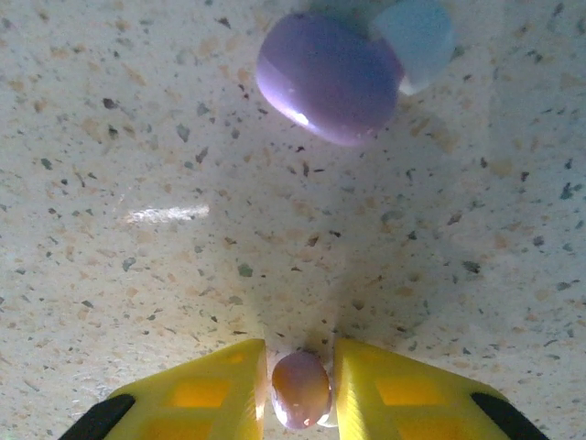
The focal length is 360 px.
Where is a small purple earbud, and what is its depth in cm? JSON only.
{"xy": [334, 82], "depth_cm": 4.8}
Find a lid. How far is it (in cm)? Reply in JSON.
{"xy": [416, 27], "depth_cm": 4.8}
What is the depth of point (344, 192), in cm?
7.0
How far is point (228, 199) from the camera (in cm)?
7.3
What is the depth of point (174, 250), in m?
0.08
